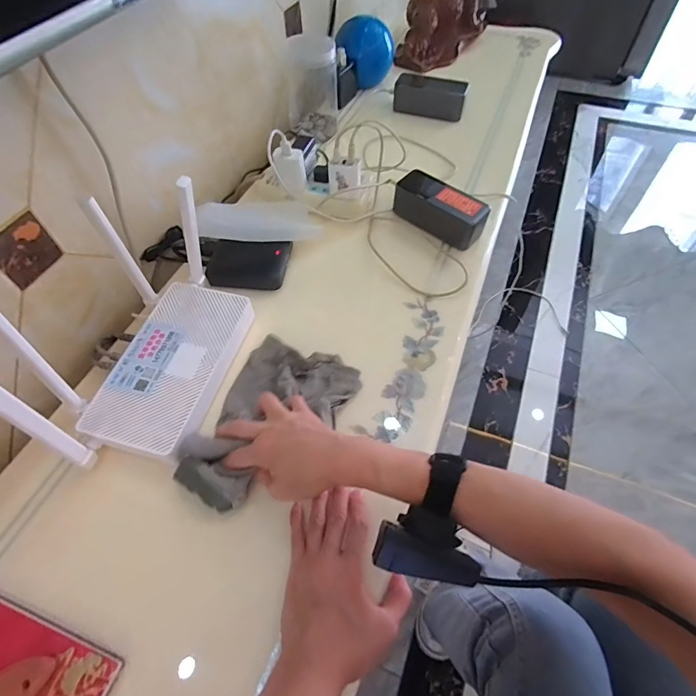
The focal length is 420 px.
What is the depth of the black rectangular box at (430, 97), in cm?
79.0
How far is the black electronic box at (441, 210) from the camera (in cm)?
59.8
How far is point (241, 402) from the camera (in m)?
0.422
